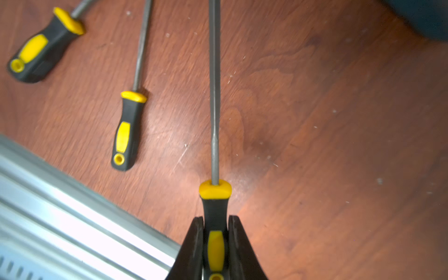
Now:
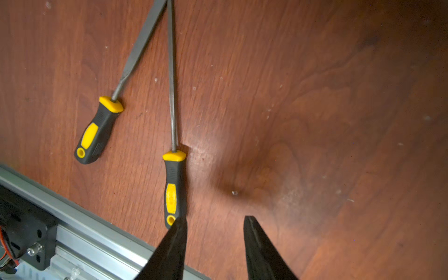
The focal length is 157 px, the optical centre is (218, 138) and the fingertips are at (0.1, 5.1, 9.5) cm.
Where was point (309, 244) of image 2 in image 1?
[239, 198]
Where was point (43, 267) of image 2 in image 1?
out of view
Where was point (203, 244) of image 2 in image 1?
[147, 191]
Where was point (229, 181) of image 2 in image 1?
[183, 134]
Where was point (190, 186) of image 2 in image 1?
[144, 132]
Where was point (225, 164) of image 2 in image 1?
[183, 117]
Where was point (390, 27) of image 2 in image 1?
[327, 35]
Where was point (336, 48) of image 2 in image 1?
[290, 39]
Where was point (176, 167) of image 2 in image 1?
[134, 107]
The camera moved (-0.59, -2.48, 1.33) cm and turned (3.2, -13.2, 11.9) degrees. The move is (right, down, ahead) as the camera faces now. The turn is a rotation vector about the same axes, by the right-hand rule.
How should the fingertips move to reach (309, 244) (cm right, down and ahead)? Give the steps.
Same point in image 1: (239, 198)
Lens distortion: small
With the camera's turn undone = (239, 198) rotated by (-3.2, 13.2, -11.9) degrees = (293, 203)
Parallax in y = 203 - 244 = -41 px
Pixels from centre = 203 - 138 = 65 px
Depth = (focal length * move down - pixels from centre * move ahead) / parallax = (157 * (-2.48) - 65 * 1.33) / (-41) = (-389.36 - 86.45) / (-41) = -475.81 / (-41) = 11.6 cm
Right of the camera ≈ 6.7 cm
Down from the camera ≈ 7.3 cm
Offset = (right, down, depth) - fingertips = (6.7, 7.3, 11.6) - (0.1, 5.1, 9.5) = (6.6, 2.2, 2.1) cm
Between the fingers? no
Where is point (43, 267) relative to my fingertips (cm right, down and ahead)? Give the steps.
Same point in image 1: out of view, so can't triangulate
Depth ≈ 18.0 cm
Right of the camera ≈ -20.1 cm
Down from the camera ≈ 13.9 cm
Offset = (right, down, depth) - fingertips = (-20.1, 13.9, 18.0) - (0.1, 5.1, 9.5) = (-20.2, 8.8, 8.5) cm
Between the fingers? no
